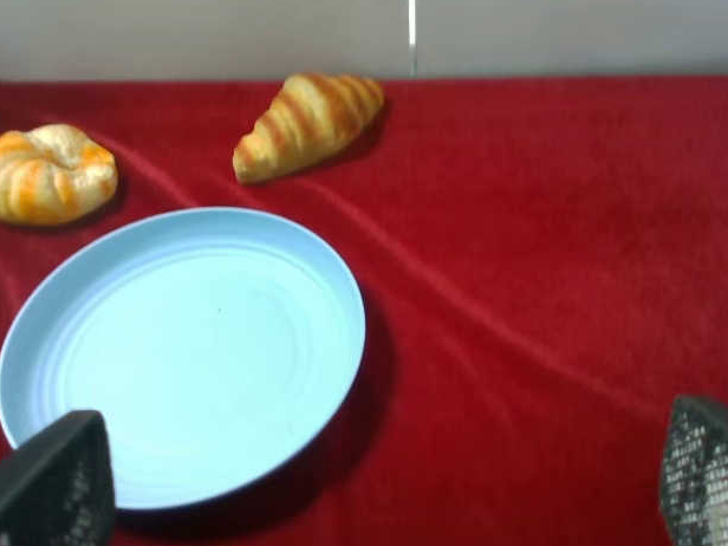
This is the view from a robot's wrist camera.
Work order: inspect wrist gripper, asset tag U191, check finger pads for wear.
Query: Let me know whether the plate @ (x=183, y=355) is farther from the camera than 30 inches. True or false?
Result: false
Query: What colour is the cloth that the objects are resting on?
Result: The cloth is deep red.
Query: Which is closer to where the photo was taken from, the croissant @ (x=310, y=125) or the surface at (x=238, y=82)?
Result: the croissant @ (x=310, y=125)
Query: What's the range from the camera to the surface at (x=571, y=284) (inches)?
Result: 19.5 inches
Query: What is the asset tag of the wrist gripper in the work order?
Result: U191
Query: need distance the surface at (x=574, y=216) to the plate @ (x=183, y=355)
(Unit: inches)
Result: 11.7 inches
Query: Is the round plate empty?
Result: Yes, it is empty.
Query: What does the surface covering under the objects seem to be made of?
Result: Velvet-like fabric
